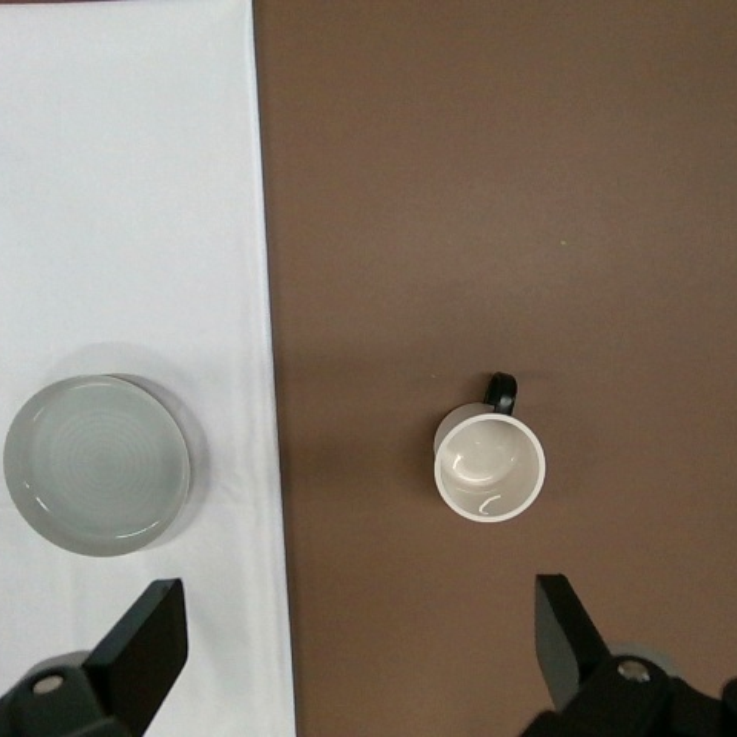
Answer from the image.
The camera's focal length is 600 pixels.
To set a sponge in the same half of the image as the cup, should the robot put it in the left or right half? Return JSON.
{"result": "right"}

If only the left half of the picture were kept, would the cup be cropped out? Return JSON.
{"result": "yes"}

